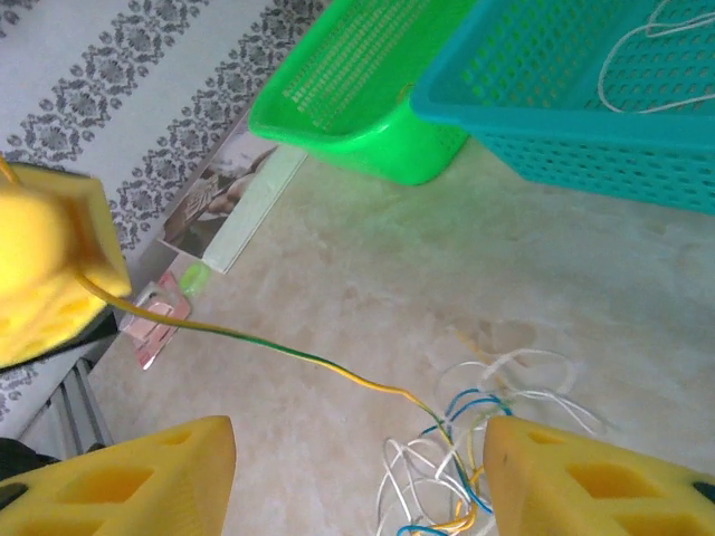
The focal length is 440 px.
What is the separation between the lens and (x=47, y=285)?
0.09 meters

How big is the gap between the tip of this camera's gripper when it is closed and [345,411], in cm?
23.6

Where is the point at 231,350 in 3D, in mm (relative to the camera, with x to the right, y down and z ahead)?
(-126, 78, 440)

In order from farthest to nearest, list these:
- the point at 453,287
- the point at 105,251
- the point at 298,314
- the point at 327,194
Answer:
1. the point at 327,194
2. the point at 298,314
3. the point at 453,287
4. the point at 105,251

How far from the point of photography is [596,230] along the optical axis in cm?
27.8

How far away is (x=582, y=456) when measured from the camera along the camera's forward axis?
72mm

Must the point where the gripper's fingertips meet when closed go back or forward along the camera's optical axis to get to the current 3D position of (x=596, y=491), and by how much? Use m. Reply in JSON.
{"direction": "back", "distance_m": 0.022}

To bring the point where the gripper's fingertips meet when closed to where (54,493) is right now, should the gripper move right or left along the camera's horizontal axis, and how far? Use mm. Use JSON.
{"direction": "left", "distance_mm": 44}

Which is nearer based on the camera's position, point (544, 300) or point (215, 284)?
point (544, 300)

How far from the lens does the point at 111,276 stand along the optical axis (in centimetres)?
10.1

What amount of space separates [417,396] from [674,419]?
14.0cm

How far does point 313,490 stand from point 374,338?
0.12m

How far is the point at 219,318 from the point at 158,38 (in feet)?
1.40

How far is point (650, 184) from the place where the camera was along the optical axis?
9.46 inches

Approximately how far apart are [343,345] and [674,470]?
0.30m

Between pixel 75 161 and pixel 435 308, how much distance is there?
1.802 ft

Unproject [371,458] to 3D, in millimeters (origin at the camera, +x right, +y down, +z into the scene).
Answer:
(9, 122, 287)

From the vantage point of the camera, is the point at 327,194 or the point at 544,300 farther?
the point at 327,194

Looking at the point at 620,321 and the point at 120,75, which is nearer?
the point at 620,321

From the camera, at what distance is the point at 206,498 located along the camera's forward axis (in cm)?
7.7

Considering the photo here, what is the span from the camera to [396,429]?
28.8 centimetres

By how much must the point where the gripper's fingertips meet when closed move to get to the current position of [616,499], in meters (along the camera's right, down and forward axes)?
(0.035, -0.004, -0.033)

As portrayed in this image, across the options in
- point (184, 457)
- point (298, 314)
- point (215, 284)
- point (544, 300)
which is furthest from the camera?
point (215, 284)

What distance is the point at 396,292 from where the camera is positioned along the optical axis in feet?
1.16

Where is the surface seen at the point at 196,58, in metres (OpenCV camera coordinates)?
(-0.244, -0.323, 0.657)

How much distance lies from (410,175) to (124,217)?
1.561 ft

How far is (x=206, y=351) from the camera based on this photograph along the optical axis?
18.40 inches
